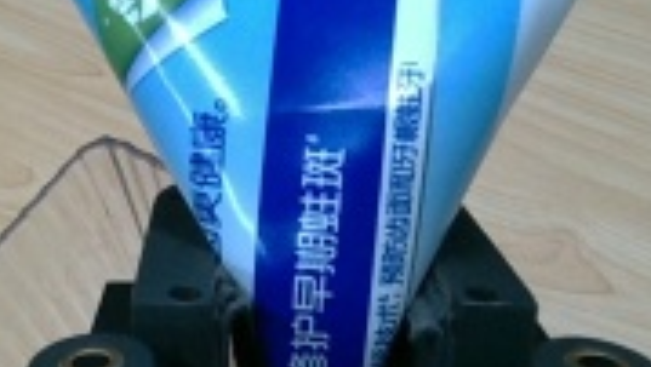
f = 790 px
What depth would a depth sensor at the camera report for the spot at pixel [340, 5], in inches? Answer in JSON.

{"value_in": 3.0}

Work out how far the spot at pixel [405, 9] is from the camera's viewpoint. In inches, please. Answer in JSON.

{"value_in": 3.0}

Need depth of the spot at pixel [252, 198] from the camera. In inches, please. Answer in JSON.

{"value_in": 3.1}

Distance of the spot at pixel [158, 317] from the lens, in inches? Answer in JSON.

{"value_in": 2.9}

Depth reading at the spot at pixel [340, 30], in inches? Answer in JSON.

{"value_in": 3.0}

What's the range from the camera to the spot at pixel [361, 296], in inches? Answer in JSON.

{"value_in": 3.2}

